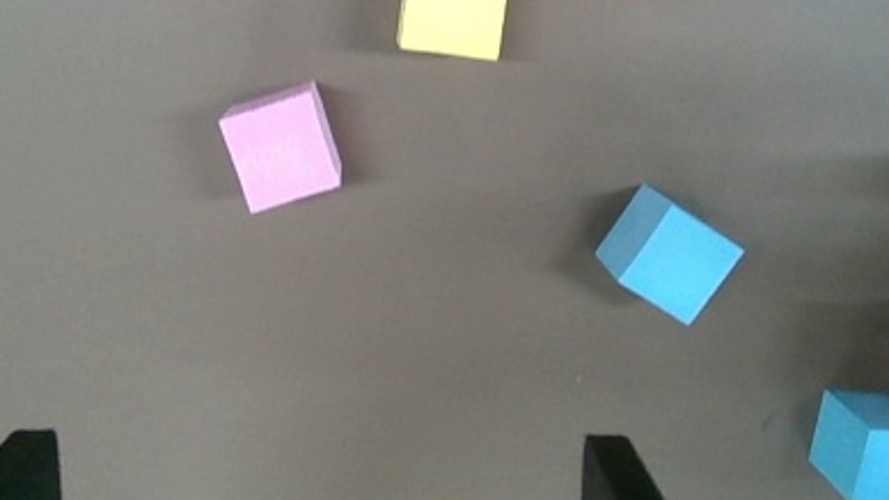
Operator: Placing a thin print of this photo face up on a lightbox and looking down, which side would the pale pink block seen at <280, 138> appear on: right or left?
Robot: Left
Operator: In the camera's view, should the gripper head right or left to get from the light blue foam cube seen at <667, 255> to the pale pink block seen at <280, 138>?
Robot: Left
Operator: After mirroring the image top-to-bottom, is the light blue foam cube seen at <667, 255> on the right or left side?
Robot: Right
